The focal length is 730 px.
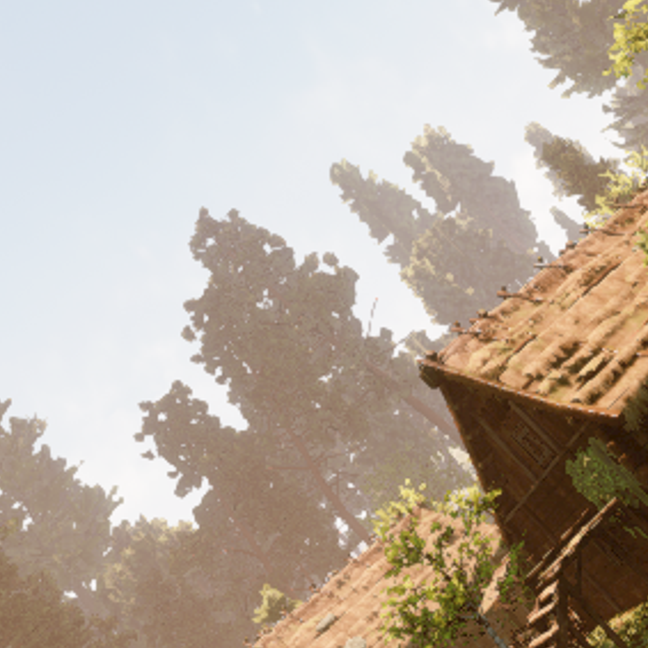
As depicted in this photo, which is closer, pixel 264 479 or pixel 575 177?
pixel 575 177

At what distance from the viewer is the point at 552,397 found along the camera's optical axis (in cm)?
1689

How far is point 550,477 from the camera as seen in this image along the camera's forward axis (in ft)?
60.3

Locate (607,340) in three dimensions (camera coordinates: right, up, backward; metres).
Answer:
(6.95, -0.38, -17.00)

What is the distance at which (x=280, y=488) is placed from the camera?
246ft

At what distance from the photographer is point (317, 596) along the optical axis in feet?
118

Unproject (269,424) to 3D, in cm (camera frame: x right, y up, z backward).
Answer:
(-466, -992, -8281)

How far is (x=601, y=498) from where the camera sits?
54.4 ft

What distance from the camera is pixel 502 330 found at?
19.7 meters

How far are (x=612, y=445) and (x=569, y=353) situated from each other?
3.09 meters

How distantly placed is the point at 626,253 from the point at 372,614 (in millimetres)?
20477

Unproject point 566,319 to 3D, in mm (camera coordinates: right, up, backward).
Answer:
(6450, 141, -18538)

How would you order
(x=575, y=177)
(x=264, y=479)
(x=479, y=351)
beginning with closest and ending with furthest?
(x=479, y=351)
(x=575, y=177)
(x=264, y=479)

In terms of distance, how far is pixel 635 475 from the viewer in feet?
48.3

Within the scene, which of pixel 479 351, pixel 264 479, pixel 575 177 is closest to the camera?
pixel 479 351

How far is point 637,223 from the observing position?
21597mm

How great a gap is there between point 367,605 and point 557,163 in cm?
3969

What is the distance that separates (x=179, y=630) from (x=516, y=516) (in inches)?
2259

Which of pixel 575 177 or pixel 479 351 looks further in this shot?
pixel 575 177

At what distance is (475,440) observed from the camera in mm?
20911

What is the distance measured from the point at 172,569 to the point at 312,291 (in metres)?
28.6

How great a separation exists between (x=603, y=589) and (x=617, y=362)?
6984 mm
